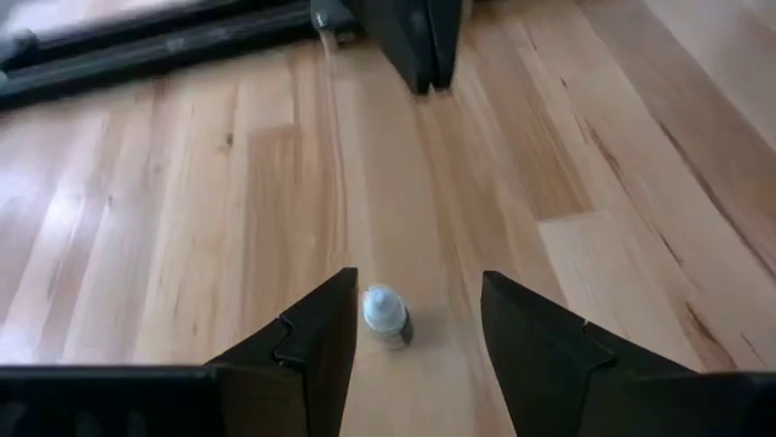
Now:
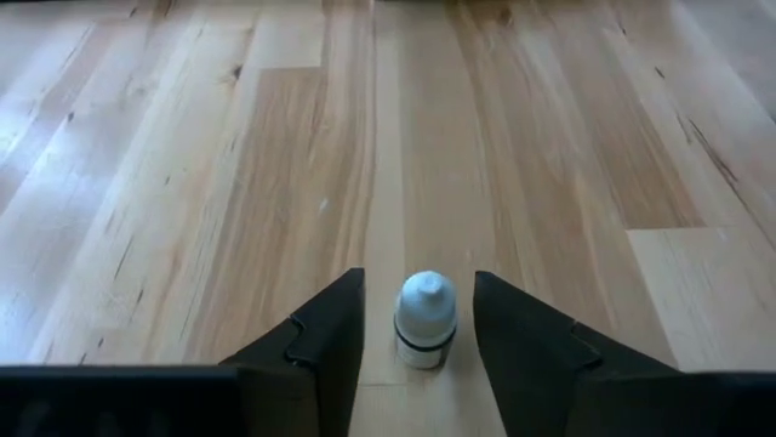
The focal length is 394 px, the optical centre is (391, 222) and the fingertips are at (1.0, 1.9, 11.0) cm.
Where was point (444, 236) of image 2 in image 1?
[402, 250]
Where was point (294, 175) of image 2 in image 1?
[287, 221]
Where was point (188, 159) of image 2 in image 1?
[207, 222]
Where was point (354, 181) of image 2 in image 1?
[332, 218]
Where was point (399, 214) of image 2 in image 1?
[368, 238]
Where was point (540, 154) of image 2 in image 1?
[470, 170]
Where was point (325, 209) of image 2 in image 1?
[314, 245]
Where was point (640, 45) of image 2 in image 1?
[548, 58]
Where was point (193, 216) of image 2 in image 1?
[219, 266]
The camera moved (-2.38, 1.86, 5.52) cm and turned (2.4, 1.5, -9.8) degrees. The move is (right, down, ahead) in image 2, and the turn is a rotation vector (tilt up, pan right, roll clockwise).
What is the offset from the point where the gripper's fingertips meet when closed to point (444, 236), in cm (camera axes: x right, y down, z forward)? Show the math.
In image 1: (402, 250)
Lens distortion: small
With the camera's turn undone = (402, 250) rotated by (-2.4, -1.5, 9.8) degrees = (385, 267)
Shift in x = 385 - 444 = -59 px
Pixels from centre = 385 - 391 = -6 px
Depth = (focal length × move right - pixels from centre × move ahead) / shift = (394 × (-2.38) - (-6) × 5.52) / (-59) = (-937.72 - (-33.12)) / (-59) = -904.6 / (-59) = 15.3 cm
Right of the camera = (x - centre x) × depth / focal length = (444 - 391) × 15.3 / 394 = 2.1 cm
Down from the camera = (y - centre y) × depth / focal length = (236 - 222) × 15.3 / 394 = 0.5 cm
Offset = (right, down, depth) - fingertips = (2.1, 0.5, 15.3) - (1.0, 1.9, 11.0) = (1.1, -1.4, 4.3) cm
Would closing now pinch that exact spot? no
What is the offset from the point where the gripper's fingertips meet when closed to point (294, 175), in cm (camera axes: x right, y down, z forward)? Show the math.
In image 1: (287, 221)
Lens distortion: small
With the camera's turn undone = (287, 221) rotated by (-2.4, -1.5, 9.8) degrees = (276, 219)
Shift in y = 219 - 175 = 44 px
Pixels from centre = 219 - 222 = -3 px
Depth = (focal length × move down - pixels from centre × move ahead) / shift = (394 × 1.86 - (-3) × 5.52) / 44 = (732.84 - (-16.56)) / 44 = 749.4 / 44 = 17.0 cm
Right of the camera = (x - centre x) × depth / focal length = (294 - 391) × 17.0 / 394 = -4.2 cm
Down from the camera = (y - centre y) × depth / focal length = (175 - 222) × 17.0 / 394 = -2.0 cm
Offset = (right, down, depth) - fingertips = (-4.2, -2.0, 17.0) - (1.0, 1.9, 11.0) = (-5.2, -3.9, 6.0) cm
Would closing now pinch that exact spot? no
